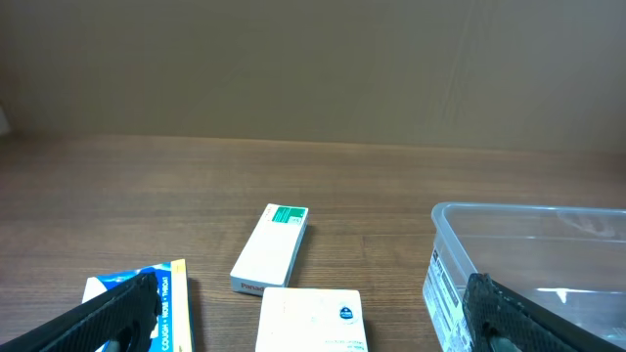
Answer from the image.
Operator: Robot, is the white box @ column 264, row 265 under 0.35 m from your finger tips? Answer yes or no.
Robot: yes
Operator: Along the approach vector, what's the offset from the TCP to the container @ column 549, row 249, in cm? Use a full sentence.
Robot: Measured along the approach axis, the fingertips are short of the container @ column 549, row 249 by 16.6 cm.
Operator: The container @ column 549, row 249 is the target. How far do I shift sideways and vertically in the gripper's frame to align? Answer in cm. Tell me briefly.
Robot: Move 22.3 cm right and 12.0 cm down.
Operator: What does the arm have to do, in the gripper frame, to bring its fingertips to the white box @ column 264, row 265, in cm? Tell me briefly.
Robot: Shift 4.6 cm left, 13.5 cm down and 16.2 cm forward.
